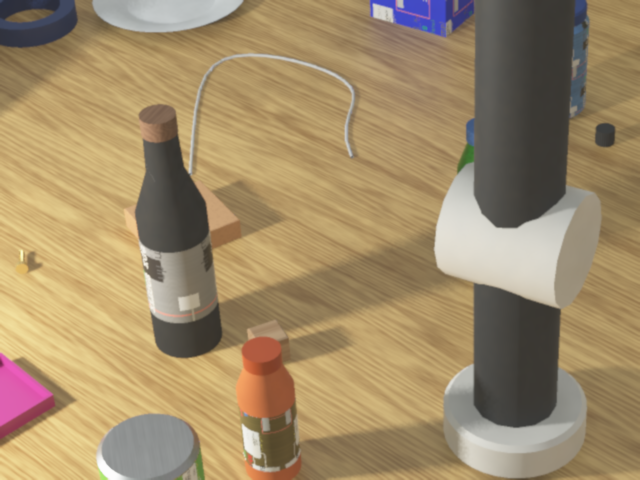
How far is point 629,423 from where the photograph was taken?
125.1cm

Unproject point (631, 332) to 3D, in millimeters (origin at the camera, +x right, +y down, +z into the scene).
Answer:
(269, 80, 1341)

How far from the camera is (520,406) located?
119.2 cm

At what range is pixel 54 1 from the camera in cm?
186.3

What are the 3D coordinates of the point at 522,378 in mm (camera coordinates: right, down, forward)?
(153, 105, 1175)

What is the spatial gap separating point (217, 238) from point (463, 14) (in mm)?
487

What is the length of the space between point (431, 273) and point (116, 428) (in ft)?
1.329

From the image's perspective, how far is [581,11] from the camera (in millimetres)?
1547

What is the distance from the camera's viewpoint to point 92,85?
5.671 feet

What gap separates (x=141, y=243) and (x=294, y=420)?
0.210 metres

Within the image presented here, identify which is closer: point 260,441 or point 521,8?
point 521,8

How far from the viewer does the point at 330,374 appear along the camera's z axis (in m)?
1.320

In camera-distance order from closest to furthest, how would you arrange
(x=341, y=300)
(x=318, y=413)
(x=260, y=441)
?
(x=260, y=441) < (x=318, y=413) < (x=341, y=300)

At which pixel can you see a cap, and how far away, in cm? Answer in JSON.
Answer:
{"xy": [605, 135], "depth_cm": 156.3}

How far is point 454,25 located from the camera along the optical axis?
5.829ft

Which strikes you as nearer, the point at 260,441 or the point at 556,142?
the point at 556,142

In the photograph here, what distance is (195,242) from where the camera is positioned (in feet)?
4.205

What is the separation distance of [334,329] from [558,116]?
389mm
